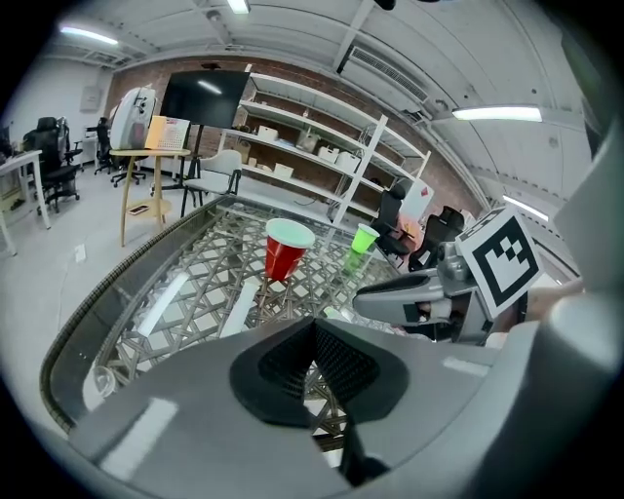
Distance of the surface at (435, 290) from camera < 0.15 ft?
No

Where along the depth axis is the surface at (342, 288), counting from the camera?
1.0 ft

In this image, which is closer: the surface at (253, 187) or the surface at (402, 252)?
The surface at (402, 252)

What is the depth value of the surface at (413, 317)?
0.4 ft

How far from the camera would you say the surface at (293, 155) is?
7.6 ft

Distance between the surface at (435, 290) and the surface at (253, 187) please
9.5 ft

